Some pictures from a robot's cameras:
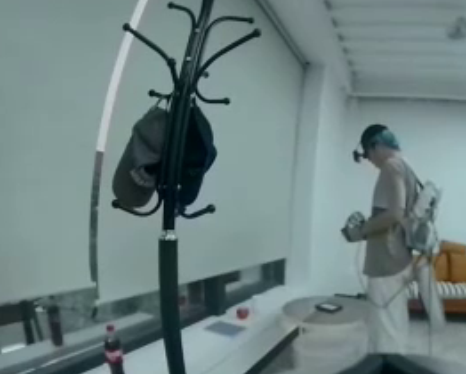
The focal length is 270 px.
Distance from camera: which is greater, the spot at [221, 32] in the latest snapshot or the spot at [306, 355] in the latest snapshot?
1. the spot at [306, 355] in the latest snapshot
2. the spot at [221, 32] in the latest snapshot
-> 2. the spot at [221, 32] in the latest snapshot
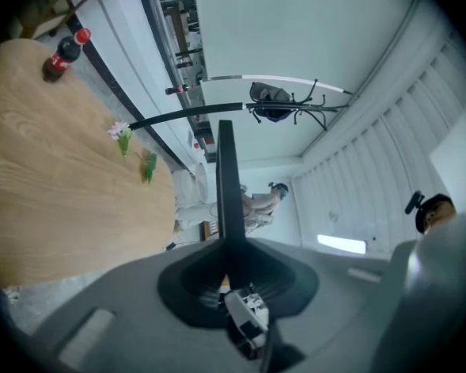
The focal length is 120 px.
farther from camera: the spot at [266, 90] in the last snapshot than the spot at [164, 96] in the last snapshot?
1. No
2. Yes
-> 1. No
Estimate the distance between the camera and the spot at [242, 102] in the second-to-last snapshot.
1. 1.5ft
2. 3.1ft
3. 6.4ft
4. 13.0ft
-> 3. 6.4ft
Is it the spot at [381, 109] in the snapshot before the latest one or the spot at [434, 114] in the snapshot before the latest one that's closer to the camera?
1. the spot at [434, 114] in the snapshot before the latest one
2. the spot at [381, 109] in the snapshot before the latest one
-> 1. the spot at [434, 114] in the snapshot before the latest one
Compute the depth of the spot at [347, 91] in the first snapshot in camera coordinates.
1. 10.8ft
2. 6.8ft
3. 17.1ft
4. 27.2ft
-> 1. 10.8ft
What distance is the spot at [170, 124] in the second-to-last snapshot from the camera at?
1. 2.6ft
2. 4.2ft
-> 1. 2.6ft
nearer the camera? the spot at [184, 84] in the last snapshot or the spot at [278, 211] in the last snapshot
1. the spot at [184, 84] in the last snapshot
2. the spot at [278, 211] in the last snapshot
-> 1. the spot at [184, 84] in the last snapshot
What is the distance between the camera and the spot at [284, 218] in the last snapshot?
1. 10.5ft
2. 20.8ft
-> 1. 10.5ft
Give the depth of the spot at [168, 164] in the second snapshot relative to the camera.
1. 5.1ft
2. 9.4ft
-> 1. 5.1ft
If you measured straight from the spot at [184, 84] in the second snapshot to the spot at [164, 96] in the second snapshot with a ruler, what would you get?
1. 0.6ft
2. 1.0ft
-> 1. 0.6ft
